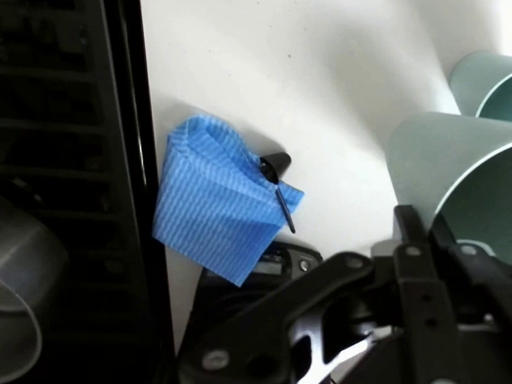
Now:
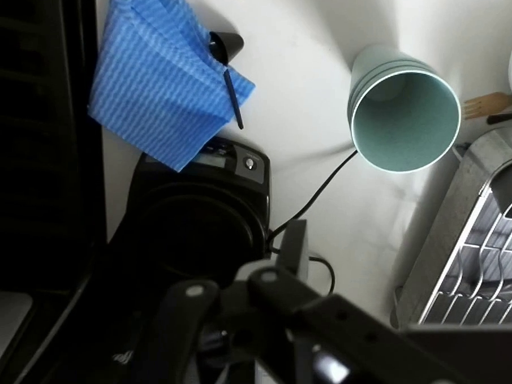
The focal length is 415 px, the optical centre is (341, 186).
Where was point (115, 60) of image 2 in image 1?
[174, 189]
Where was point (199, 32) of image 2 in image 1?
[250, 157]
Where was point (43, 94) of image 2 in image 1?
[113, 226]
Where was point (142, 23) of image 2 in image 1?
[197, 157]
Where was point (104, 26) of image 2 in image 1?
[164, 163]
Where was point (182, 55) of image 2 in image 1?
[235, 179]
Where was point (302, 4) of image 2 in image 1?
[344, 119]
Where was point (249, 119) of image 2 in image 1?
[300, 221]
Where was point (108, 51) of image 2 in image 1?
[168, 182]
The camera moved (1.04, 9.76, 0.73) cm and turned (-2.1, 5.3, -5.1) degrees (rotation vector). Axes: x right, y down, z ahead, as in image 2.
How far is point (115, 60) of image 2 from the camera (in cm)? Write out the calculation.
Match in image 1: (174, 189)
Lens distortion: small
Corrected for the turn = (174, 189) rotated by (2.1, -5.3, 5.1) degrees = (128, 156)
Shift in y = 156 - 60 = 96 px
Pixels from centre = 156 - 186 = -30 px
Depth = (focal length * move down - pixels from centre * move ahead) / shift = (415 * 9.76 - (-30) * 0.73) / 96 = (4050.4 - (-21.9)) / 96 = 4072.3 / 96 = 42.4 cm
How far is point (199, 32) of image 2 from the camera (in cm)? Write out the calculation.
Match in image 1: (250, 157)
Lens distortion: small
Corrected for the turn = (250, 157) rotated by (2.1, -5.3, 5.1) degrees = (212, 131)
Shift in y = 131 - 32 = 99 px
Pixels from centre = 131 - 186 = -55 px
Depth = (focal length * move down - pixels from centre * move ahead) / shift = (415 * 9.76 - (-55) * 0.73) / 99 = (4050.4 - (-40.15)) / 99 = 4090.55 / 99 = 41.3 cm
